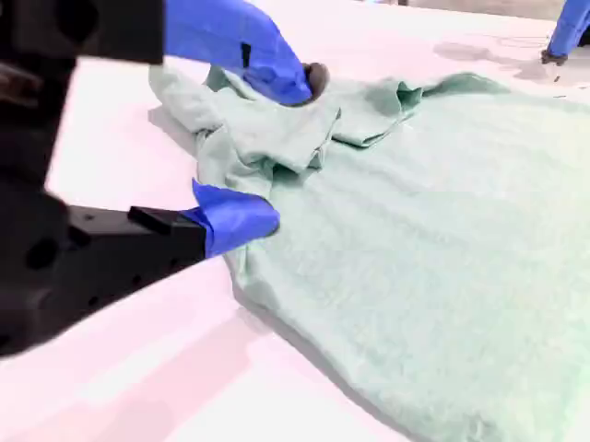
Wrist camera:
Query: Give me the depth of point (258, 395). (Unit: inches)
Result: 5.2
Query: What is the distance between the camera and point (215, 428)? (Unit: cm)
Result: 12.3
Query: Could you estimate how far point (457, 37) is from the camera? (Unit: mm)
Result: 525
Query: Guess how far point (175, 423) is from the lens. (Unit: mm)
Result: 125
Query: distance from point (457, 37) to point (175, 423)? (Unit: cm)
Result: 56.2
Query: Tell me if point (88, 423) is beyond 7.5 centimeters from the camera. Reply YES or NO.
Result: YES
